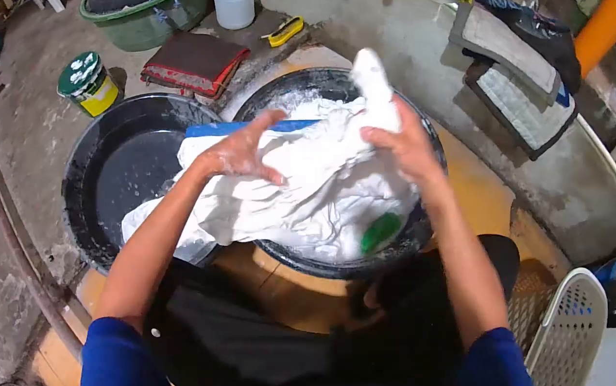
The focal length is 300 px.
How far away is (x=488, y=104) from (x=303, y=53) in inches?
26.47

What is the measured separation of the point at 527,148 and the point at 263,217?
78.0cm

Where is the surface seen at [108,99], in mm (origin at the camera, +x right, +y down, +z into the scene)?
(-637, -314, 776)

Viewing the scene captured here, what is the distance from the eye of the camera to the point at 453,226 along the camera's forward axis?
35.0cm

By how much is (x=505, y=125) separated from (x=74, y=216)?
48.16 inches

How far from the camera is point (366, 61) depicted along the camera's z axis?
15.24 inches

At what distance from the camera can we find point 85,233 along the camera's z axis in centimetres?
61.6

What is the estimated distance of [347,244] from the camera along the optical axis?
694mm

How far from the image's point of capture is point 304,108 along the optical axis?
76.6 centimetres

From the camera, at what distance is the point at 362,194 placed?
0.650m

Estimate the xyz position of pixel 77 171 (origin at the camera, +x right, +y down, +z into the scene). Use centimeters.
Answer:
(-61.9, -6.8, 63.0)

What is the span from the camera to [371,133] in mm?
363

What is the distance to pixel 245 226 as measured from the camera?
56.9 centimetres

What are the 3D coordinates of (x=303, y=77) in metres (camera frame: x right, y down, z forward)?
(-0.007, -0.299, 0.735)

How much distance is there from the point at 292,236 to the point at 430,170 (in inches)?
13.30

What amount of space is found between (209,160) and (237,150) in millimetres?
41

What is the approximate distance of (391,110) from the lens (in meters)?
0.374
